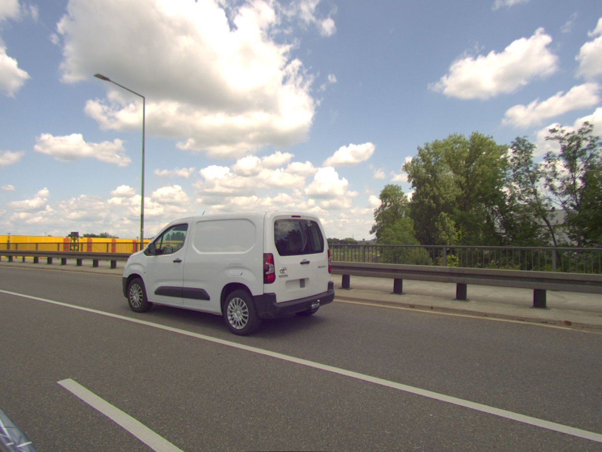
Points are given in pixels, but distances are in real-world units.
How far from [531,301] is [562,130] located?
3235 centimetres

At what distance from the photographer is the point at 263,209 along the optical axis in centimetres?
545

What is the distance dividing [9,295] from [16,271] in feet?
28.7

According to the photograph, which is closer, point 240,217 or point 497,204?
point 240,217

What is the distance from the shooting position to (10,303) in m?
8.27

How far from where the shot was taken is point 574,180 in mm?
32440

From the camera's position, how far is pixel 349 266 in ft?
15.3

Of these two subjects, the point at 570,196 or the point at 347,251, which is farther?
the point at 570,196

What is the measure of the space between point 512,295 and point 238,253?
613cm

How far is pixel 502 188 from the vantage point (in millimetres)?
36521

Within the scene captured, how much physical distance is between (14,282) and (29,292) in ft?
9.37

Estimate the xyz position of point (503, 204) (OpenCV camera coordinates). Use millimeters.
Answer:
(17751, -1849, 33419)

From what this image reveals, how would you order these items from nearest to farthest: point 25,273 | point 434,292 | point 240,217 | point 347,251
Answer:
point 347,251
point 240,217
point 434,292
point 25,273

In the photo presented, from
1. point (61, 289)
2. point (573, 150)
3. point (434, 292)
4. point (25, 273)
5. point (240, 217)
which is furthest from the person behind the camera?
point (573, 150)

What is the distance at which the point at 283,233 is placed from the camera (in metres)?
4.99

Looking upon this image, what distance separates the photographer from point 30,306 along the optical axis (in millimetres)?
7897

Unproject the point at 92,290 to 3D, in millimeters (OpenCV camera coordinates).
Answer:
(-5685, 1708, 10094)

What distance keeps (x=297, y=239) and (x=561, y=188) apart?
3318 centimetres

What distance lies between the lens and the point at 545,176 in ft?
106

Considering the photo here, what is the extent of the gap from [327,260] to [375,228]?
1.33 meters

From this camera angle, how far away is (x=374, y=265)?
17.1 feet

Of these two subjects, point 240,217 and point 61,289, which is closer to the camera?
point 240,217

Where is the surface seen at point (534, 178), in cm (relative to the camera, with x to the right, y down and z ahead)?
(1968, -391, 3218)
